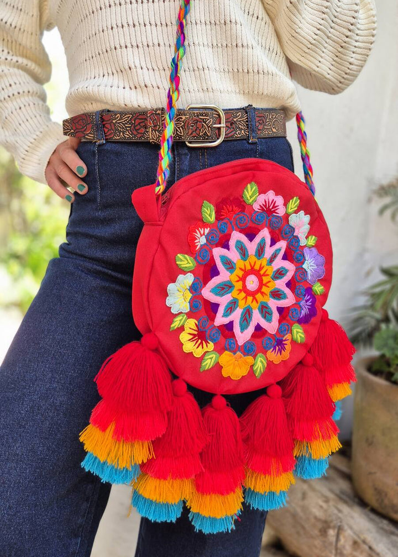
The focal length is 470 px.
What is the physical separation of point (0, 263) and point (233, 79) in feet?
14.0

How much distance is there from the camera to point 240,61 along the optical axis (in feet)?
2.74

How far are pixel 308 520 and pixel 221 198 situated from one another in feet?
4.13

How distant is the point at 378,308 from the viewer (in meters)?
1.56

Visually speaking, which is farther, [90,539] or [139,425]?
[90,539]

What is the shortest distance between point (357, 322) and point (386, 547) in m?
0.75

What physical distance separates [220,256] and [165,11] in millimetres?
437

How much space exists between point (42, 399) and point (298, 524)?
1.17 m

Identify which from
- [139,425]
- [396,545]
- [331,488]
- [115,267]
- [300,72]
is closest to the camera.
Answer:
[139,425]

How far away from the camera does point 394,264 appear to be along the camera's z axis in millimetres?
1866

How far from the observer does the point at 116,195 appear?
83 centimetres

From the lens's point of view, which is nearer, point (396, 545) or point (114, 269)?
point (114, 269)

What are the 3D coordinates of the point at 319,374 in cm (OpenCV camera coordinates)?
(22, 18, 86)

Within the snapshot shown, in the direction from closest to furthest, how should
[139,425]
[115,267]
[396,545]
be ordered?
[139,425], [115,267], [396,545]

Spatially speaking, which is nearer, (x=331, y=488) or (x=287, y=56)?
(x=287, y=56)

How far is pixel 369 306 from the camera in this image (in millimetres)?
1766

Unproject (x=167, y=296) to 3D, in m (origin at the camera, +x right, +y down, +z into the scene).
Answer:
(-0.05, 0.03, 0.73)

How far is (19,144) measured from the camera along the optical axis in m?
1.03

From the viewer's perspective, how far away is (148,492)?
28.9 inches

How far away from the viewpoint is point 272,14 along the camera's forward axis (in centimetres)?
90

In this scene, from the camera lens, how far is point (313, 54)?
36.2 inches

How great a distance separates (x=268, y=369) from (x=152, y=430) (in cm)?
23

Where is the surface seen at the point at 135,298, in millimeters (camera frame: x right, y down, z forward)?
(-101, 31, 750)
